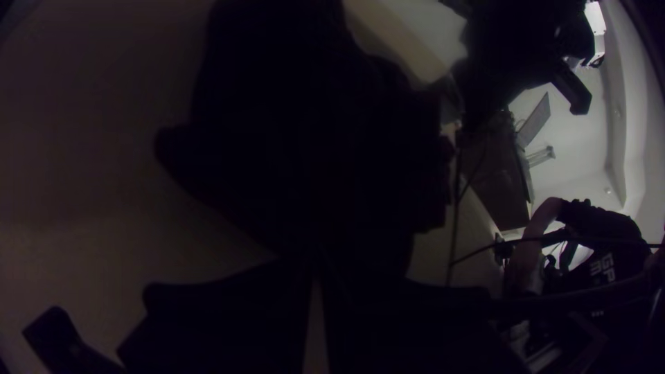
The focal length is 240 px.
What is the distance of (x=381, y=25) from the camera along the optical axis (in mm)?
387

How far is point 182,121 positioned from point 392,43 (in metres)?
0.41

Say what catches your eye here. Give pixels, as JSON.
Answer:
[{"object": "dark shirt", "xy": [298, 138]}]

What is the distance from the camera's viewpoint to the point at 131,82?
0.473ft

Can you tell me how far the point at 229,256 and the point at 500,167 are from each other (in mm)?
915

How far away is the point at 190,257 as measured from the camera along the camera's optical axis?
15.1 cm

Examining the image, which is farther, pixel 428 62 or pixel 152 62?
pixel 428 62

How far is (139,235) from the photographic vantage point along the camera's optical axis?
0.439 feet

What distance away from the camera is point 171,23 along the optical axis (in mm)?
169

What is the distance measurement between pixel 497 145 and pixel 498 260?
1.450ft

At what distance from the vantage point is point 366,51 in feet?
1.07

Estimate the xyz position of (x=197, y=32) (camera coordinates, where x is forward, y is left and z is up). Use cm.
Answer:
(18.4, 12.2, 16.3)

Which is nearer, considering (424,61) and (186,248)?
(186,248)

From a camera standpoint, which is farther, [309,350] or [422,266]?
[422,266]

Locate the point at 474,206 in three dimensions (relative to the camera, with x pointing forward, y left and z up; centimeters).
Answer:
(41.6, -32.9, -3.0)

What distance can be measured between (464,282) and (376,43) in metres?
0.45

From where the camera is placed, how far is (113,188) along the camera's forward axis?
0.421ft

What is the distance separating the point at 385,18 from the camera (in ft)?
1.37
